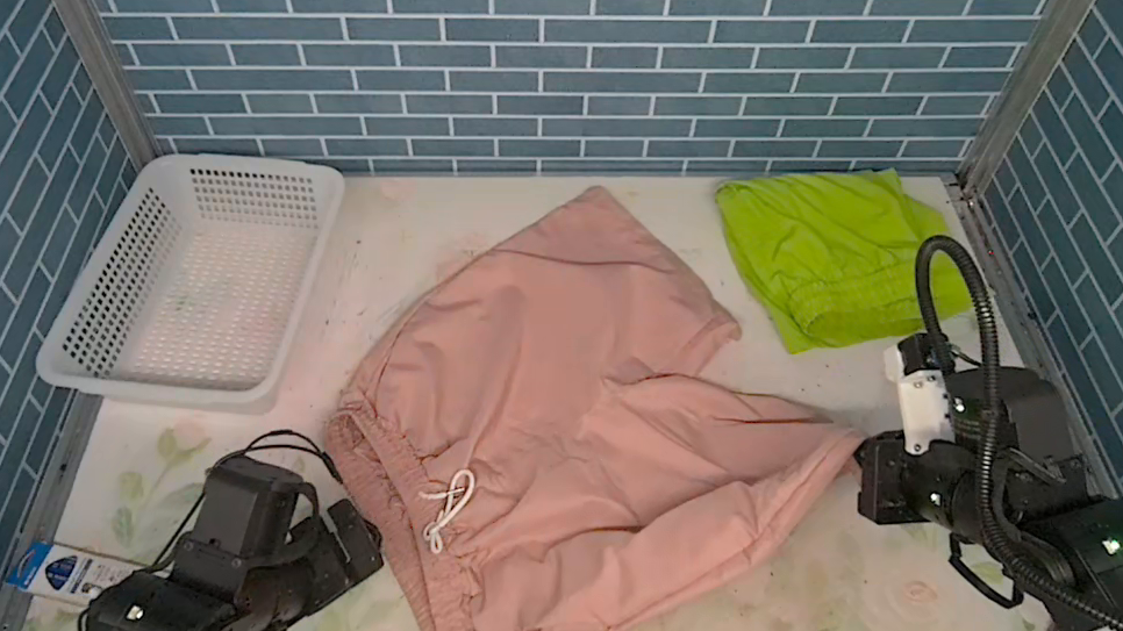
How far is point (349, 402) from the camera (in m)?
0.99
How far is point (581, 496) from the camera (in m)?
0.91
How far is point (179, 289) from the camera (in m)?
1.12
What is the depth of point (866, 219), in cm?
114.5
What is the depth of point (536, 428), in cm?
98.7
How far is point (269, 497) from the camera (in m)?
0.60
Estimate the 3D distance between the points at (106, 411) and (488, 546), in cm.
49.0
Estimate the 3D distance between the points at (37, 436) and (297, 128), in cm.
51.6
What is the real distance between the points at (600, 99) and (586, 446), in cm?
48.9
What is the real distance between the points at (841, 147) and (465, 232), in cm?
56.4
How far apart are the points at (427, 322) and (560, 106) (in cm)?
35.6
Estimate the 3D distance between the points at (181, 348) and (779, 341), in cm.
74.4
